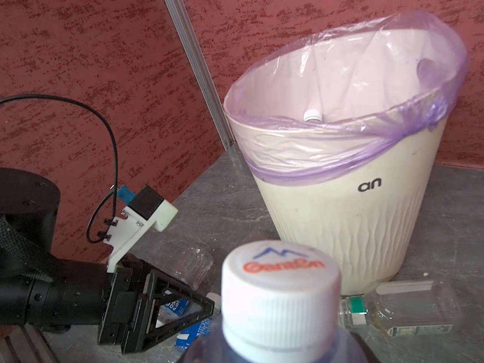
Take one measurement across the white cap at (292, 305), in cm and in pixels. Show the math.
Actual size ≈ 3.4 cm
Endpoints: (222, 302), (338, 307)
Size in pixels = √((338 - 222)² + (307 - 302)²) = 116 px
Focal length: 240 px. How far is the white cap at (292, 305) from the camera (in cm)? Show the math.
Distance = focal length × actual size / size in pixels = 240 × 3.4 / 116 = 7.0 cm
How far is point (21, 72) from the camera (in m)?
0.47
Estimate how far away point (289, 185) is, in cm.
25.5
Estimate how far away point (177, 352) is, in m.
0.41
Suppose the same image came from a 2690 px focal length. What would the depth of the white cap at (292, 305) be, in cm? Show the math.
Distance = focal length × actual size / size in pixels = 2690 × 3.4 / 116 = 78.8 cm
